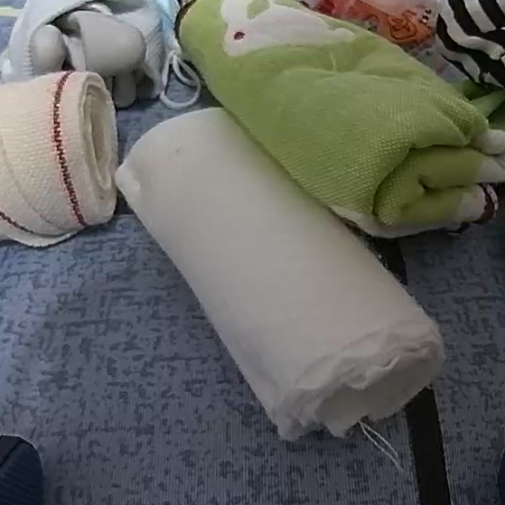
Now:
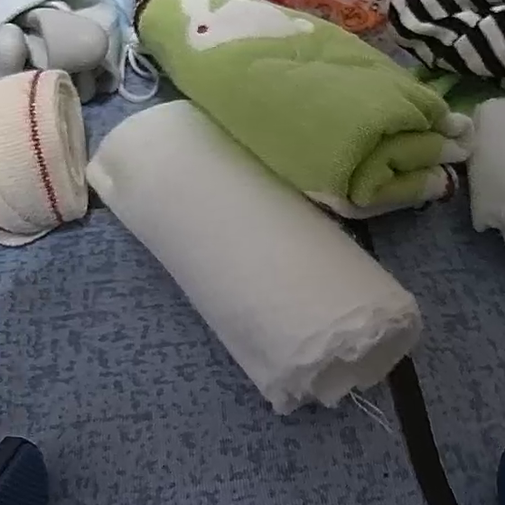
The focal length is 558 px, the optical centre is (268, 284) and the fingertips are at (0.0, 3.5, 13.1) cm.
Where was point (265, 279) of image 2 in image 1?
[278, 297]
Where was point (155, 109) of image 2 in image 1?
[188, 116]
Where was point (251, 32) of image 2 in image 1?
[288, 40]
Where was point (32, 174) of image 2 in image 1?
[54, 176]
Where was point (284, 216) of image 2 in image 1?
[305, 231]
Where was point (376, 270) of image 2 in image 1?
[397, 293]
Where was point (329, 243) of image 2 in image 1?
[349, 262]
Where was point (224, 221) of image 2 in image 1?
[245, 236]
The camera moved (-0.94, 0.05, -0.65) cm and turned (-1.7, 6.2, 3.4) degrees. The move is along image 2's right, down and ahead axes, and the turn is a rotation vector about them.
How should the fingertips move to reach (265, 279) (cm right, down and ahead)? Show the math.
In image 1: (278, 297)
Lens distortion: small
Corrected for the turn = (278, 297) rotated by (1.7, -6.2, -3.4) degrees = (218, 282)
Parallax in x = 218 − 265 = -47 px
Pixels from centre = 218 − 268 = -50 px
Depth = (focal length × move right − pixels from centre × move ahead) ÷ parallax = (558 × (-0.94) − (-50) × (-0.65)) ÷ (-47) = (-524.52 − 32.5) ÷ (-47) = -557.02 ÷ (-47) = 11.9 cm
Right of the camera = (x − centre x) × depth ÷ focal length = (265 − 268) × 11.9 ÷ 558 = -0.1 cm
Down from the camera = (y − centre y) × depth ÷ focal length = (279 − 284) × 11.9 ÷ 558 = -0.1 cm
Offset = (right, down, depth) − fingertips = (-0.1, -0.1, 11.9) − (0.0, 3.5, 13.1) = (-0.1, -3.6, -1.2) cm
Between the fingers? no
